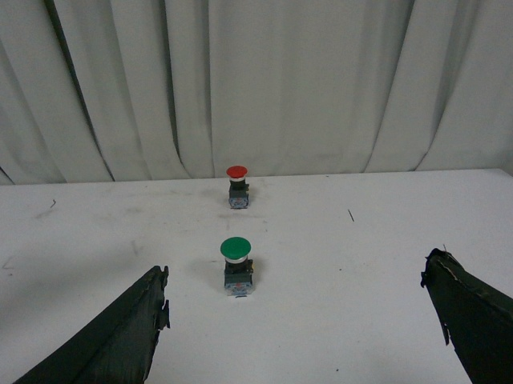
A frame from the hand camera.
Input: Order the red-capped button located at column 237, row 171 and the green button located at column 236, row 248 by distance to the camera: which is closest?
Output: The green button
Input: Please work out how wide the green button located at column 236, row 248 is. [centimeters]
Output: 3.7 cm
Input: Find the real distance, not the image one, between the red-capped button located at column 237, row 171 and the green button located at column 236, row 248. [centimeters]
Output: 21.3 cm
